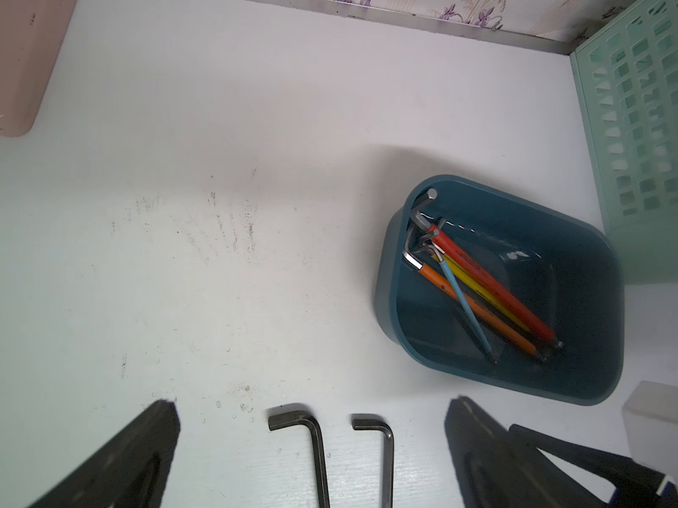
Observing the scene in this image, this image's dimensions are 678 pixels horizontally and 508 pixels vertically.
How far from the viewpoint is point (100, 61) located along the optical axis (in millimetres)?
263

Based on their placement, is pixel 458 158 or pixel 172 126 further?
pixel 458 158

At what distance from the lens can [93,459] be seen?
6.3 cm

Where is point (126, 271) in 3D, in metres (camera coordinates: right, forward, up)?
(-0.196, 0.245, -0.015)

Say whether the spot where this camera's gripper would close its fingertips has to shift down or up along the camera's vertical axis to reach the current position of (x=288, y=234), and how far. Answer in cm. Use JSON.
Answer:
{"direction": "up", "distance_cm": 6.8}

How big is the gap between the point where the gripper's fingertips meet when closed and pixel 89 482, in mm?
59

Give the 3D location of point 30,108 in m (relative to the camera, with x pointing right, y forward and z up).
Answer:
(-0.278, 0.230, 0.123)

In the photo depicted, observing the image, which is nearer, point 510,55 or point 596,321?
point 596,321

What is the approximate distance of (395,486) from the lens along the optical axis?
0.940 feet

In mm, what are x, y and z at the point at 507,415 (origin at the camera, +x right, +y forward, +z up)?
(181, 332, -166)

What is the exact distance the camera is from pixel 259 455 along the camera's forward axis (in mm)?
256

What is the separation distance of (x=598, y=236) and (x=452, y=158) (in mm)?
163

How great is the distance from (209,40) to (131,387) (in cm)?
33.8

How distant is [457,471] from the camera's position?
9.4 centimetres

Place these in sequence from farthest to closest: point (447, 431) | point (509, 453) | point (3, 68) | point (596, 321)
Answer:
point (596, 321), point (3, 68), point (447, 431), point (509, 453)

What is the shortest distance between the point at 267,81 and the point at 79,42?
7.38 inches

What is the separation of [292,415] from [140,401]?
0.133 meters

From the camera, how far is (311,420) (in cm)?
26.6

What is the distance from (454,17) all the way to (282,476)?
0.575 meters

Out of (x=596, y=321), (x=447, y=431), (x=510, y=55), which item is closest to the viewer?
(x=447, y=431)

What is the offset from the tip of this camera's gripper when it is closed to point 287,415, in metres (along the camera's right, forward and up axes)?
(-0.040, 0.166, -0.091)

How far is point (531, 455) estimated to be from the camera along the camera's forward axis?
75 mm

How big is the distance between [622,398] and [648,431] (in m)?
0.049

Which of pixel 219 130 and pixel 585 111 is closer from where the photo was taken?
pixel 219 130

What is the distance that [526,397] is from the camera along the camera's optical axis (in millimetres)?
342

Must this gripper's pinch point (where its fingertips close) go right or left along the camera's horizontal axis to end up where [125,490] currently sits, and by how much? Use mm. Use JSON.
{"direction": "left", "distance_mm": 46}

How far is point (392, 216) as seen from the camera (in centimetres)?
32.9
